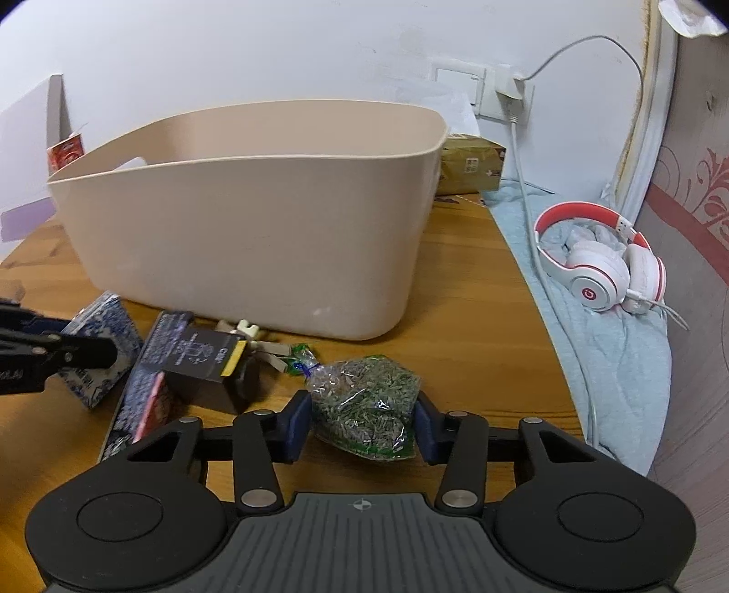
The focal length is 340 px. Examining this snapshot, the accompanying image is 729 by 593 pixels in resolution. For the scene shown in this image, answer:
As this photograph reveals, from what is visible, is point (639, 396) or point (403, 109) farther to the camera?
point (639, 396)

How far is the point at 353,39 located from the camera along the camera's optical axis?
1.295 feet

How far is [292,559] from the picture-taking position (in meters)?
0.042

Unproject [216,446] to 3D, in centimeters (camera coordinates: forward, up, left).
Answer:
(8.5, -3.6, 4.2)

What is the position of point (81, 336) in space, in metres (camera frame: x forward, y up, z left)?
(0.139, -0.009, 0.156)

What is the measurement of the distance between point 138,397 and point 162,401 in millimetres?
15

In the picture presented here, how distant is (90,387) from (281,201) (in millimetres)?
155

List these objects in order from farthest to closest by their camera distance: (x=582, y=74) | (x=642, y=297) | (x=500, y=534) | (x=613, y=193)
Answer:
1. (x=613, y=193)
2. (x=582, y=74)
3. (x=642, y=297)
4. (x=500, y=534)

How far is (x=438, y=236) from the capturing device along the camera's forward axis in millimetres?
318

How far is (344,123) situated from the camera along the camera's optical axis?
0.926ft

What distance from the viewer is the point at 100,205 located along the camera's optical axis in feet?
0.493

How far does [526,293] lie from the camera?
0.258m

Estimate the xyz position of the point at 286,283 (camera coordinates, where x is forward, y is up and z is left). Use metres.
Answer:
(0.173, 0.019, 0.040)

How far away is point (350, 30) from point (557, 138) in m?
0.390

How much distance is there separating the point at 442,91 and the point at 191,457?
493 mm

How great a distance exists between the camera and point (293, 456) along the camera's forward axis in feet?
0.315

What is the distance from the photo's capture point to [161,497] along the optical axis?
5.0 centimetres

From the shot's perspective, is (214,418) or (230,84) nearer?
(214,418)

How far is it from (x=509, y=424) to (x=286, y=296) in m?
0.142

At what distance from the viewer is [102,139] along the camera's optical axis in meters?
0.497

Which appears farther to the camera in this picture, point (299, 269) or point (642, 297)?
point (642, 297)

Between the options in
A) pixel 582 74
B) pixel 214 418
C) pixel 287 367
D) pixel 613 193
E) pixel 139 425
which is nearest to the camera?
pixel 139 425

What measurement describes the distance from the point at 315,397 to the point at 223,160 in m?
0.106
